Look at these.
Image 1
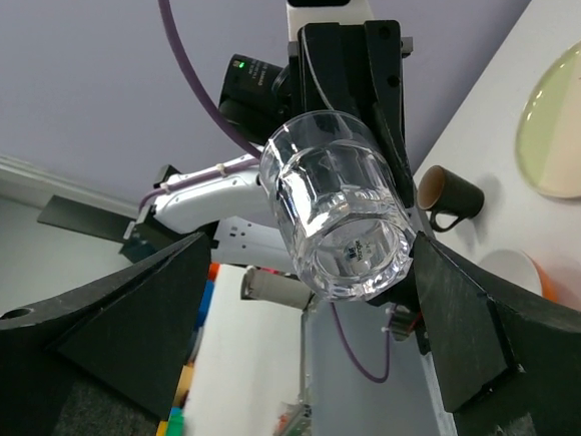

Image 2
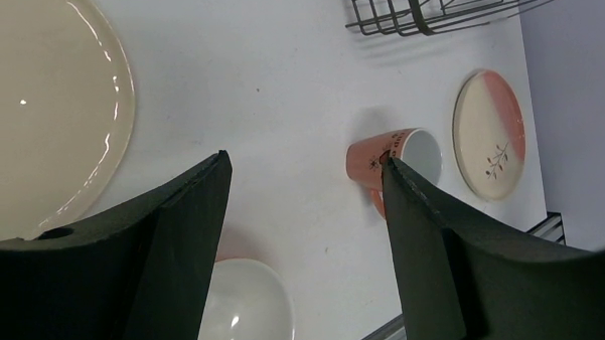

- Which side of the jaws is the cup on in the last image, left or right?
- Right
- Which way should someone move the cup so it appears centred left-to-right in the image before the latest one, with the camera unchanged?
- Left
